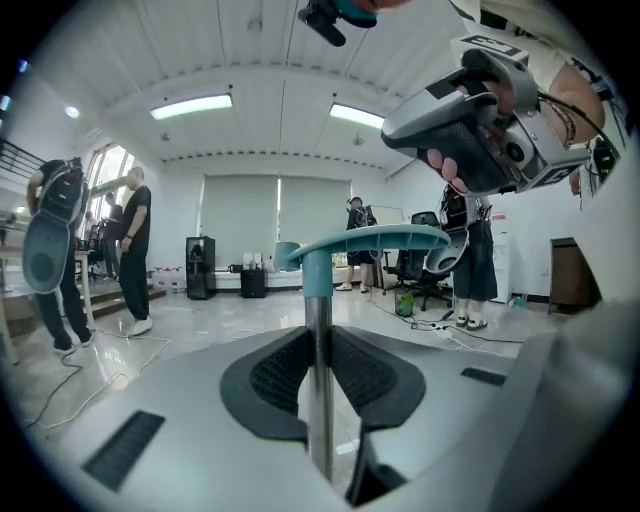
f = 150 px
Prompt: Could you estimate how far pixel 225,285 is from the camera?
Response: Approx. 2.673 m.

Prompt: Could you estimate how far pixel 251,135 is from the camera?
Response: Approx. 2.224 m.

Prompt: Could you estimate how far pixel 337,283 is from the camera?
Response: Approx. 3.300 m.

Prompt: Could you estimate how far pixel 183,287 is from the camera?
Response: Approx. 2.306 m.

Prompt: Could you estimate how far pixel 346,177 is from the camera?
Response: Approx. 3.427 m.

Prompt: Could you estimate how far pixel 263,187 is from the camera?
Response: Approx. 3.104 m.

